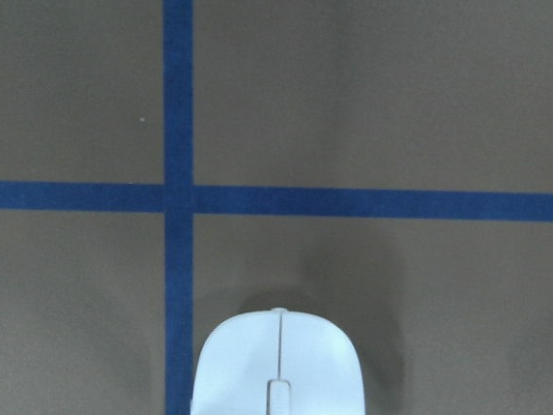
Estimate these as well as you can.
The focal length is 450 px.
Would the point at x=159, y=132 be more than 90 millimeters from the camera in this shot? Yes or no?
yes
Distance of the point at x=386, y=23 from the lens, in millimetres? Digits only.
150
Work out how far the point at x=230, y=126 is from the camera's viewpoint. Measure in millimetres. Digits only.
154
depth of the point at x=392, y=48
Measure in millimetres. Digits only.
150
